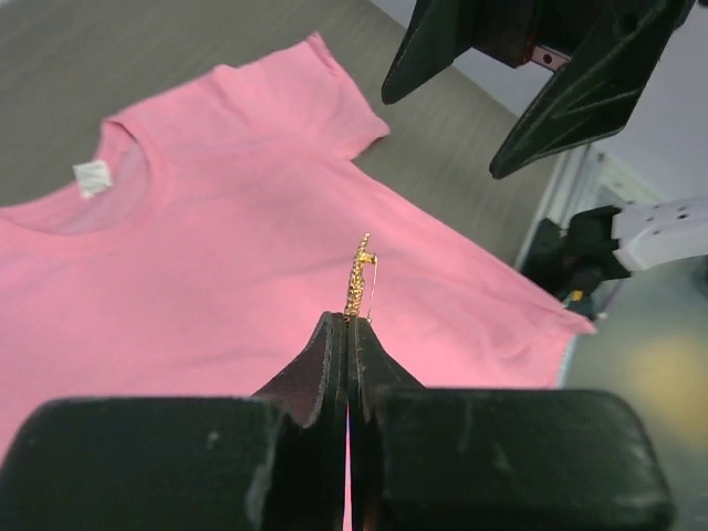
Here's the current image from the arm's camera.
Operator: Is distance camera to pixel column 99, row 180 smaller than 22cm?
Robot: nope
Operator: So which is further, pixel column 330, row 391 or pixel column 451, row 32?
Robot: Given pixel column 330, row 391 and pixel column 451, row 32, the farther one from the lens is pixel column 451, row 32.
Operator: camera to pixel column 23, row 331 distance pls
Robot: Pixel column 23, row 331 sits 39.8cm from the camera.
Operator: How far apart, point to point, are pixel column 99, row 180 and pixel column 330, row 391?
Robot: In the real scene, pixel column 99, row 180 and pixel column 330, row 391 are separated by 48.1cm, point to point.
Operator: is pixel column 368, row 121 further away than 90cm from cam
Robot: nope
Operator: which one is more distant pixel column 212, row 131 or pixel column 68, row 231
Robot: In terms of distance to the camera, between pixel column 212, row 131 and pixel column 68, row 231 the larger belongs to pixel column 212, row 131.
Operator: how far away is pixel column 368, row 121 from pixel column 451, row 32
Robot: The Euclidean distance from pixel column 451, row 32 to pixel column 368, row 121 measures 35.5cm.
